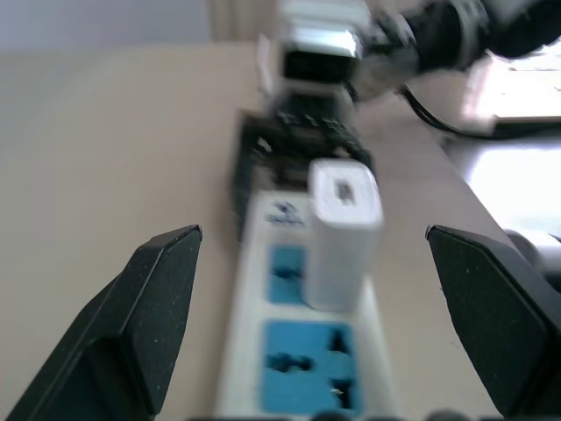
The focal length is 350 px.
I want to know how far the surface at 486,369 is from the surface at 152,313. Tell me briefly.
Around 72 millimeters.

I want to know how far the surface at 479,292 is from the surface at 269,119. Tell me briefly.
Around 177 millimeters.

I want to know how far the surface at 252,351 is from the surface at 325,99. Tell me briefly.
Around 162 millimeters.

